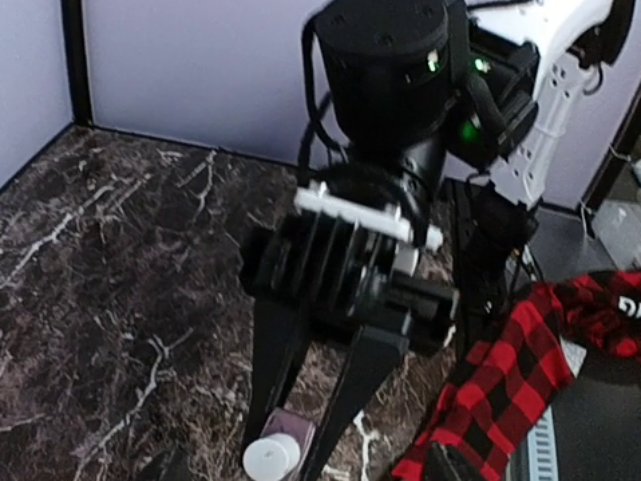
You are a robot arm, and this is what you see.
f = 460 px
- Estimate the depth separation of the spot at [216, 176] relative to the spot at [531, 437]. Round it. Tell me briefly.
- 26 cm more distance.
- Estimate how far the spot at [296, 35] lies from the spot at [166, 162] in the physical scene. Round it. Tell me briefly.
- The distance is about 30 cm.
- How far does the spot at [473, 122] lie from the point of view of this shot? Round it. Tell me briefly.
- It's 24 cm away.
